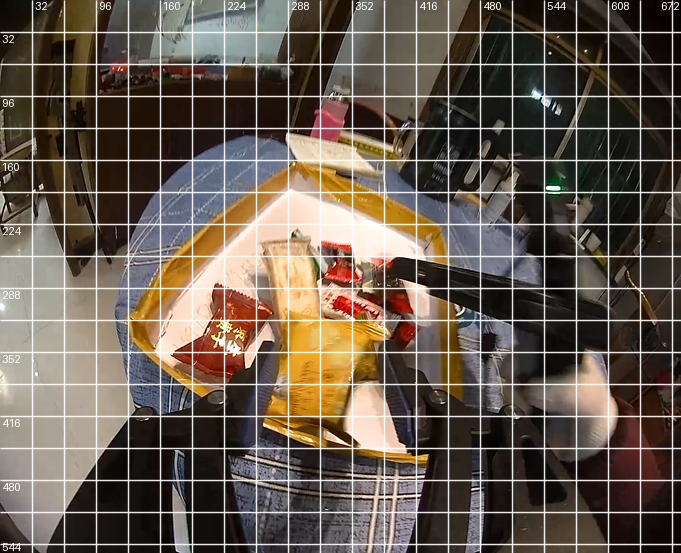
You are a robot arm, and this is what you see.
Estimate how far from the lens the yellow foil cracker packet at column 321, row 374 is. ~5.4 in
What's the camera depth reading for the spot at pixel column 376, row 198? ~14.1 in
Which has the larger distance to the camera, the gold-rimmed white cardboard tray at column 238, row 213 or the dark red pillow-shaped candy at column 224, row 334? the gold-rimmed white cardboard tray
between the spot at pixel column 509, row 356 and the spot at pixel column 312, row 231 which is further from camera the spot at pixel column 312, row 231
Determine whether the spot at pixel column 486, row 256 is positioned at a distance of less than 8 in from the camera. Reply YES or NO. NO
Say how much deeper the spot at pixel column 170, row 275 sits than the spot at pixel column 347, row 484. ~1.1 in
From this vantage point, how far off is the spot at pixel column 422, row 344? ~9.4 in
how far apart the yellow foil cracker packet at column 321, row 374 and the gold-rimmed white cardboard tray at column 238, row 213 ~7.1 in
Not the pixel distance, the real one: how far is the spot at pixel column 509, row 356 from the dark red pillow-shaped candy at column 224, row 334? ~7.3 in
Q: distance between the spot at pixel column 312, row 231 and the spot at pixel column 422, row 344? ~7.1 in
